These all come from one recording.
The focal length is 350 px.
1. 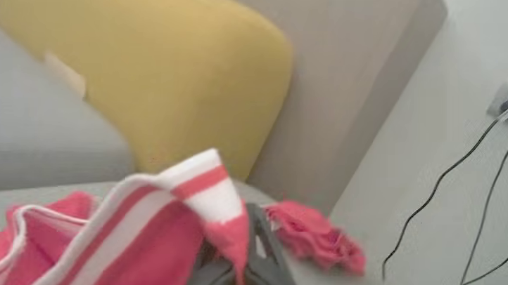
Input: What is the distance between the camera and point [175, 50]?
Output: 71.5 cm
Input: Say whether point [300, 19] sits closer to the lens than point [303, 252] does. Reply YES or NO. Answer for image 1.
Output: NO
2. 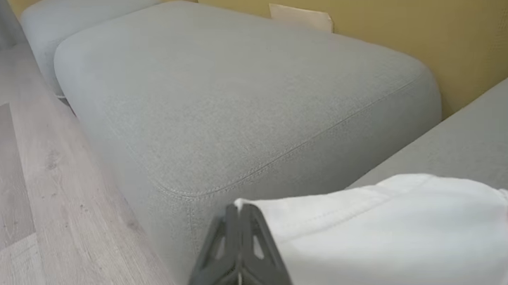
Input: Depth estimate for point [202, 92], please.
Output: 62.3 cm
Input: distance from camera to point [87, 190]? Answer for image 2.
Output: 105.3 cm
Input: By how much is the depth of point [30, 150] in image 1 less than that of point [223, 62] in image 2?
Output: 18.2 cm
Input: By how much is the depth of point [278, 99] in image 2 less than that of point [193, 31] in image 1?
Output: 13.4 cm
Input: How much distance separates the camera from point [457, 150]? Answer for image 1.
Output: 79.9 cm
